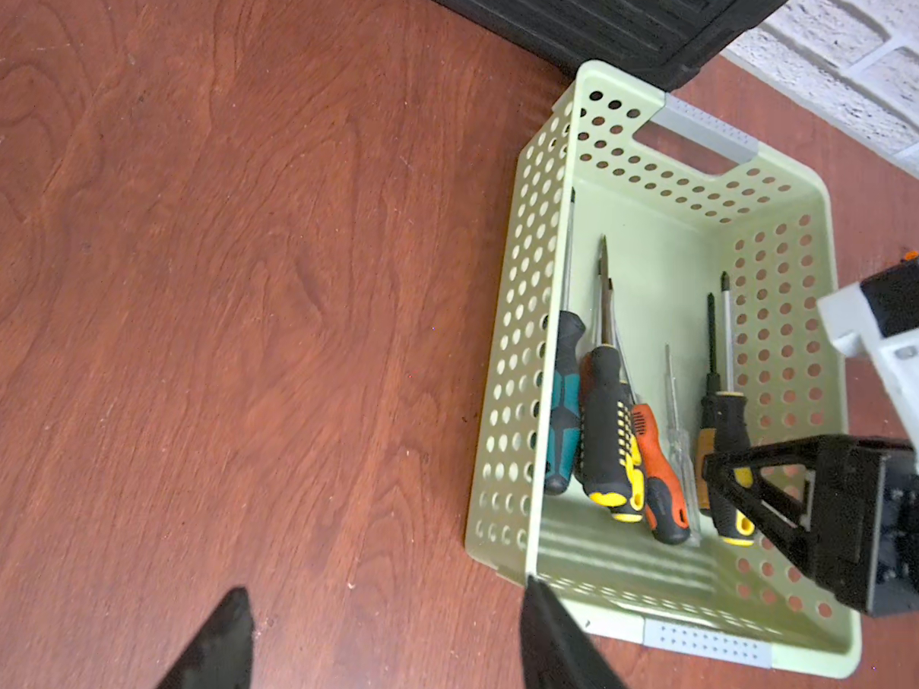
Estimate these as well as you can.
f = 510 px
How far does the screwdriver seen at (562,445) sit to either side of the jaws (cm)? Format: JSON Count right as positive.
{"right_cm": 9.9}
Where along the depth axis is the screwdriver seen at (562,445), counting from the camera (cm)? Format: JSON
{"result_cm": 30.3}
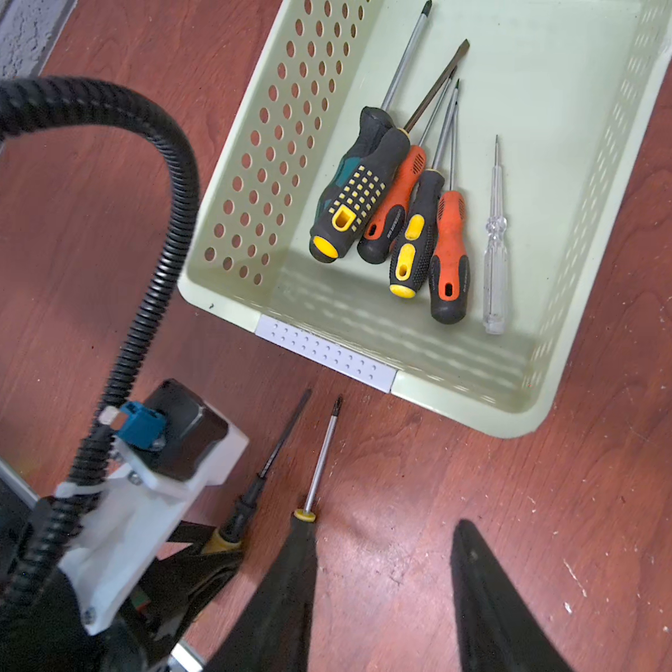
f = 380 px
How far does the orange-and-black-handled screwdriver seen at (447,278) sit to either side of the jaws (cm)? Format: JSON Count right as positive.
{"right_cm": 3.2}
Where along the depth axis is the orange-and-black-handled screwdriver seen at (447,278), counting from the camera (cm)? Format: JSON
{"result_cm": 23.5}
